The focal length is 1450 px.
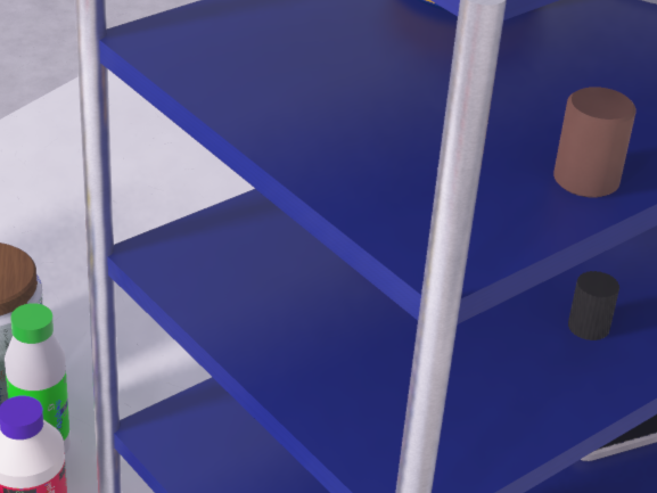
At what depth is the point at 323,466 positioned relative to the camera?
0.711 m

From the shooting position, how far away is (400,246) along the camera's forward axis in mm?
621

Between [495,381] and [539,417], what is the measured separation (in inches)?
1.26

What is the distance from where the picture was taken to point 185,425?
36.46 inches

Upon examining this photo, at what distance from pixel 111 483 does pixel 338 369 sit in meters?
0.245

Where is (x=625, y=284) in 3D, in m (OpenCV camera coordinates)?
(0.170, 0.022, 0.841)

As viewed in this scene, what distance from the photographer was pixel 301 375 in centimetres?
76.1

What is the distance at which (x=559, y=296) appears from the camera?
32.59 inches

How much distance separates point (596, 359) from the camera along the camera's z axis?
78.7cm

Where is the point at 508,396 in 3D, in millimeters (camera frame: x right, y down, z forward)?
(93, 78, 759)

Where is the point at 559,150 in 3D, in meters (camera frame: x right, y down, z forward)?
(0.104, -0.043, 0.658)

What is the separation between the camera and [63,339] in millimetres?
1216

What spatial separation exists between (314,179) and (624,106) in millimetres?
140

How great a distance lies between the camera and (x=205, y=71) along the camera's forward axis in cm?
72.7

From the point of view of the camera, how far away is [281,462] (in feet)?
2.971
